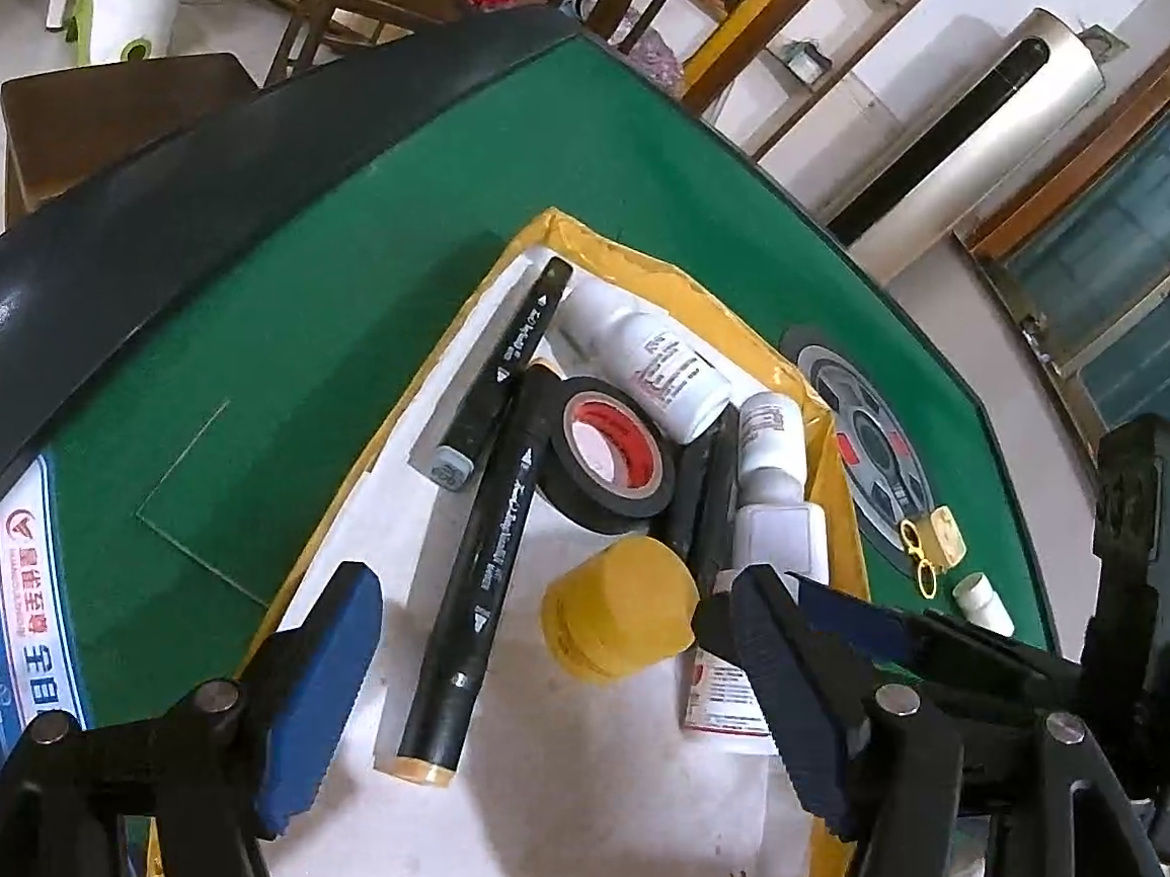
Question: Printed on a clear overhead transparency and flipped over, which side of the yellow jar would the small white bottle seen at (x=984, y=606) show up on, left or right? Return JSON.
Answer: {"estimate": "left"}

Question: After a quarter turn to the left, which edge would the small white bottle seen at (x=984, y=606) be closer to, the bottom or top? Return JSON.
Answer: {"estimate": "top"}

